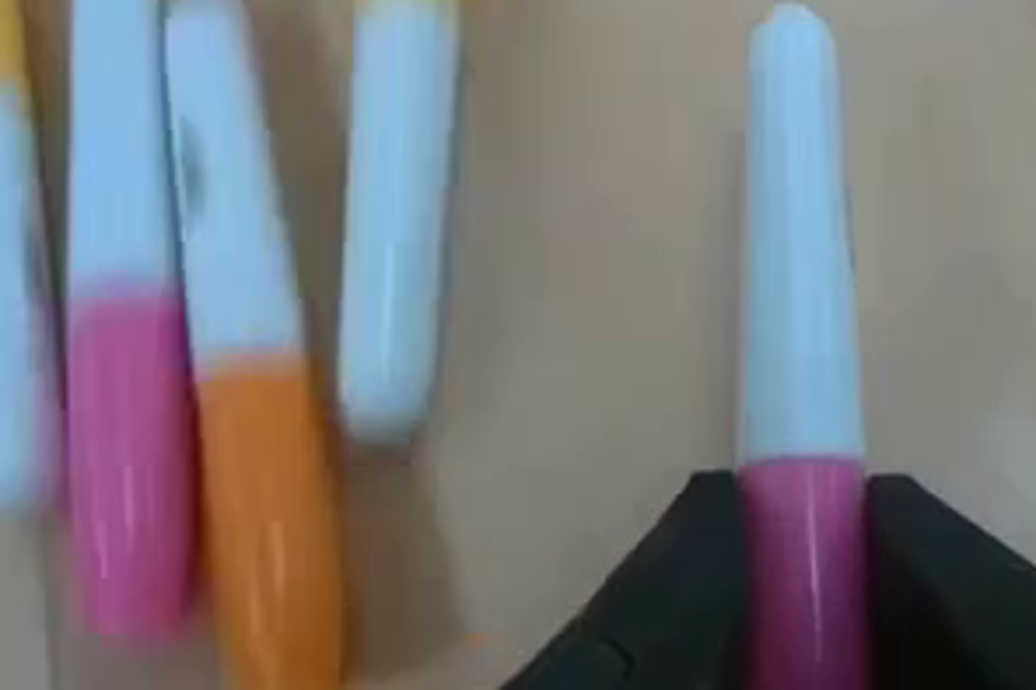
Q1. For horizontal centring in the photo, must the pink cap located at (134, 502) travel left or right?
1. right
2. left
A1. 1. right

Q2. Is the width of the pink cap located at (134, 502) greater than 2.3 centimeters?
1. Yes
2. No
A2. 2. No

